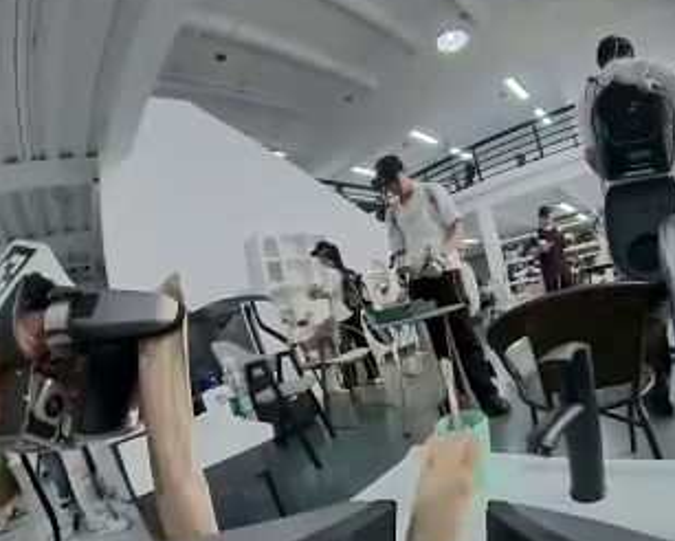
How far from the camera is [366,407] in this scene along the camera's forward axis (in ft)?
8.379

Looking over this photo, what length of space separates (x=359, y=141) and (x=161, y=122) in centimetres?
436.2

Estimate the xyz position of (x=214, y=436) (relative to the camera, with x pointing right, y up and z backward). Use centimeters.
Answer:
(-38.3, -46.1, -92.0)

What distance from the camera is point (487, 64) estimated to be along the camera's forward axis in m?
5.211

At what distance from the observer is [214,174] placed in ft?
12.021

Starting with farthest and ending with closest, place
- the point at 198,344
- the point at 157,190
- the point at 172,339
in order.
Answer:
the point at 157,190 → the point at 198,344 → the point at 172,339

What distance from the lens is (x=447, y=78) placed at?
5.617m

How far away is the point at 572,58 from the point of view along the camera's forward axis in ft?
14.306

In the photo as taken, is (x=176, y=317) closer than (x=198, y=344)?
Yes

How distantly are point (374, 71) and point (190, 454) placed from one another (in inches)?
271.42

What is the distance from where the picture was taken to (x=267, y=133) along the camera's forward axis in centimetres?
697.4

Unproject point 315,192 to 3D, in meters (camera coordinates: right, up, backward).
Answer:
(-0.315, 1.067, -4.778)

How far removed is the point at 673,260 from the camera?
0.503 m

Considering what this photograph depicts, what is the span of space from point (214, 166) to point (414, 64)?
4.112 m

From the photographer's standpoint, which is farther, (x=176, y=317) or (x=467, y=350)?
(x=467, y=350)

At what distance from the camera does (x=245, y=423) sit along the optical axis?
960 millimetres

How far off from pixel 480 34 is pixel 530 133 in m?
1.891

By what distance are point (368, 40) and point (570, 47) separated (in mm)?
3326

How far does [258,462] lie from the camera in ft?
2.914

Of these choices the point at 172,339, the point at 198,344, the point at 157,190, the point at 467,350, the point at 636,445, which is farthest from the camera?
the point at 157,190

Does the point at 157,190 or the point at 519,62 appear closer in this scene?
the point at 157,190

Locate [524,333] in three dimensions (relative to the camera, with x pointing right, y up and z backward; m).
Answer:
(0.436, -0.138, -0.695)

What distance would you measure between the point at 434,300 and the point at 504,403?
2.310 feet
